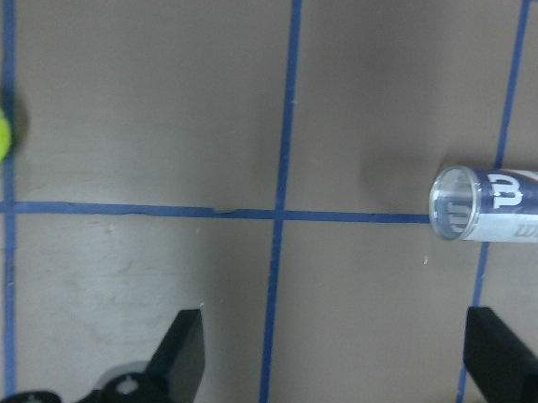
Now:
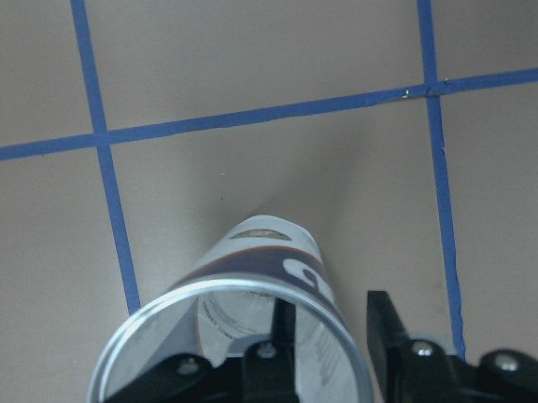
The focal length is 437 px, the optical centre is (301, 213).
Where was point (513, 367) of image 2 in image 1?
on the gripper
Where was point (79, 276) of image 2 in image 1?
[253, 64]
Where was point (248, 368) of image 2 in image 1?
on the gripper
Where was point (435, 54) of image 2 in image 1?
out of view
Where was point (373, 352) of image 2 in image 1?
on the gripper
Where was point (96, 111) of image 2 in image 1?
out of view
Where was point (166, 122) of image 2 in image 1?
out of view
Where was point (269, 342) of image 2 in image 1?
on the gripper
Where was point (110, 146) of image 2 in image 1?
out of view
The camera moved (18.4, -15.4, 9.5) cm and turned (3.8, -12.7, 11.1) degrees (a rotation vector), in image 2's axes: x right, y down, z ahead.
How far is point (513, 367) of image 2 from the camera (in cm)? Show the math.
In image 1: it moves with the camera, so can't triangulate
Estimated depth ≈ 10.3 cm
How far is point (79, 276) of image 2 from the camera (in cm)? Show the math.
In image 1: (253, 64)
Lens distortion: small
With the camera's turn undone = (253, 64) rotated by (-3.8, 12.7, -11.1) degrees = (325, 99)
Disparity in x = 325 − 79 = 246 px
Pixels from centre = 325 − 301 = 24 px
Depth = (focal length × move right − pixels from centre × move ahead) / disparity = (437 × 18.4 − 24 × 9.5) / 246 = (8040.8 − 228) / 246 = 7812.8 / 246 = 31.8 cm
